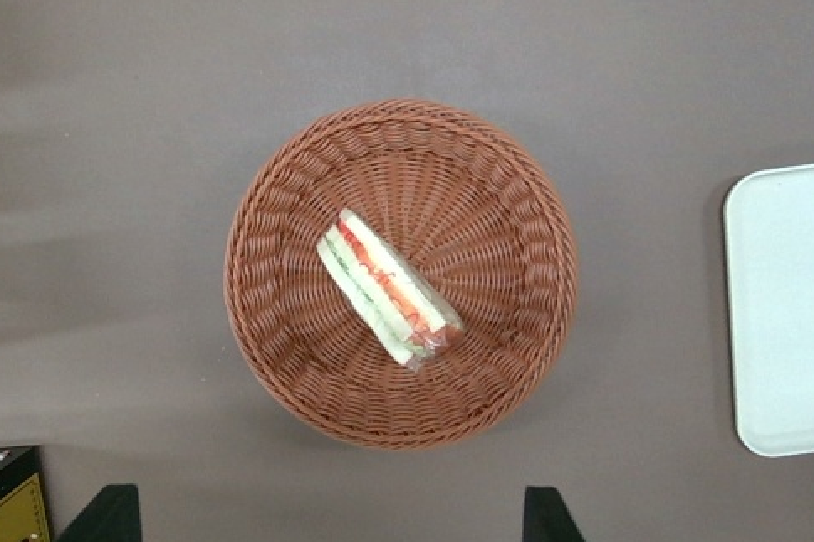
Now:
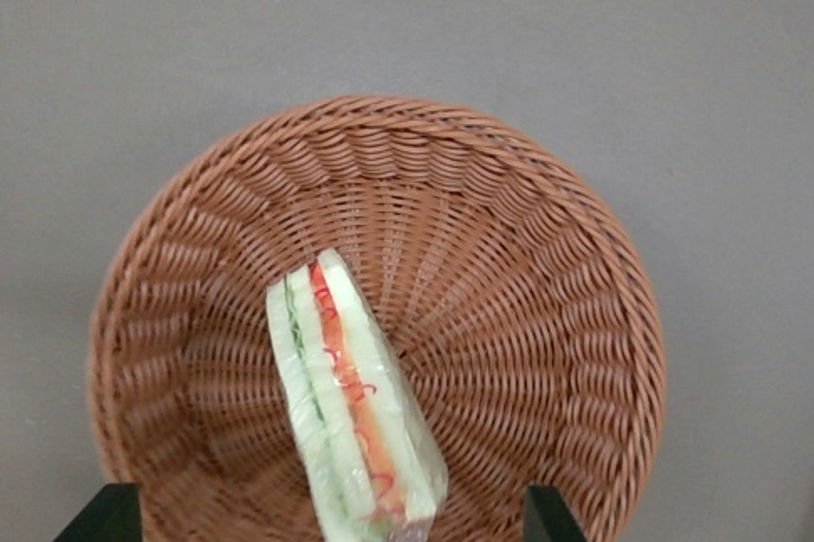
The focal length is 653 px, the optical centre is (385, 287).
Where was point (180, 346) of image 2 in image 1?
[277, 299]
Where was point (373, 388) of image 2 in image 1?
[393, 274]
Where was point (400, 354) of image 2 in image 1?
[408, 257]
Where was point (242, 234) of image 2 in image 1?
[290, 219]
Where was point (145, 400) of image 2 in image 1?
[269, 336]
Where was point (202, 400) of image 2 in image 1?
[301, 328]
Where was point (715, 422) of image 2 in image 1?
[624, 233]
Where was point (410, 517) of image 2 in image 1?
[433, 330]
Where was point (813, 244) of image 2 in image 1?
[645, 99]
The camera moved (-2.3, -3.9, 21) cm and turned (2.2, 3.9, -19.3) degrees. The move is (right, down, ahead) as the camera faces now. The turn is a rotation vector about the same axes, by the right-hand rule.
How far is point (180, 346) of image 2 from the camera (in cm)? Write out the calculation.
Same point in image 1: (277, 299)
Lens distortion: small
With the camera's turn undone = (277, 299) rotated by (-2.2, -3.9, 19.3) degrees = (229, 280)
Parallax in y = 280 - 346 = -66 px
Pixels from centre = 280 - 287 = -7 px
Depth = (focal length × move down - pixels from centre × move ahead) / parallax = (653 × (-3.9) - (-7) × 21) / (-66) = (-2546.7 - (-147)) / (-66) = -2399.7 / (-66) = 36.4 cm
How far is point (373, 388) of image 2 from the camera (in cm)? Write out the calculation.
Same point in image 1: (393, 274)
Lens distortion: small
With the camera's turn undone = (393, 274) rotated by (-2.2, -3.9, 19.3) degrees = (349, 295)
Parallax in y = 295 - 388 = -93 px
Pixels from centre = 295 - 287 = 8 px
Depth = (focal length × move down - pixels from centre × move ahead) / parallax = (653 × (-3.9) - 8 × 21) / (-93) = (-2546.7 - 168) / (-93) = -2714.7 / (-93) = 29.2 cm
